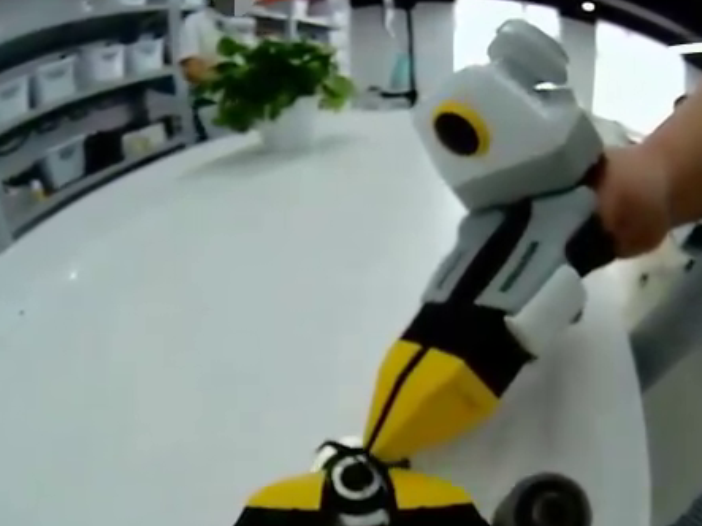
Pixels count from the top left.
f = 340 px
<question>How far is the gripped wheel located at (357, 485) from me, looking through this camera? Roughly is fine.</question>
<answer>Depth: 11 cm.</answer>
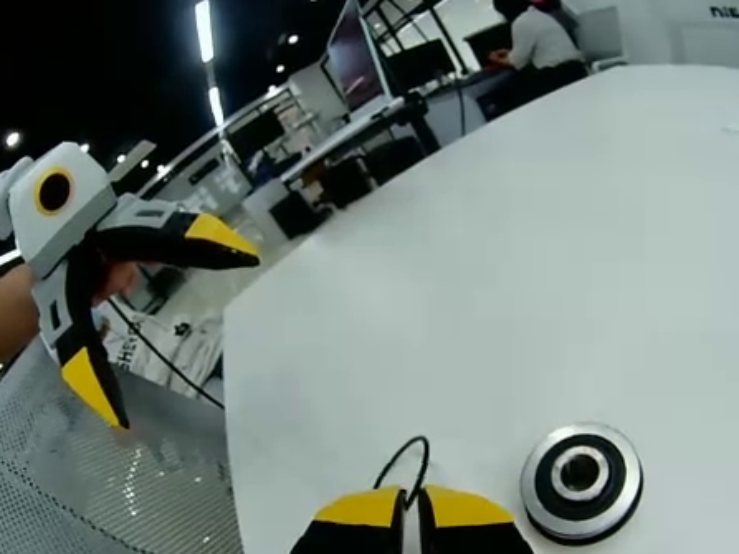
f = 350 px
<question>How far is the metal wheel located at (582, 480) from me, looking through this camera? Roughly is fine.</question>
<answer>Depth: 8 cm.</answer>
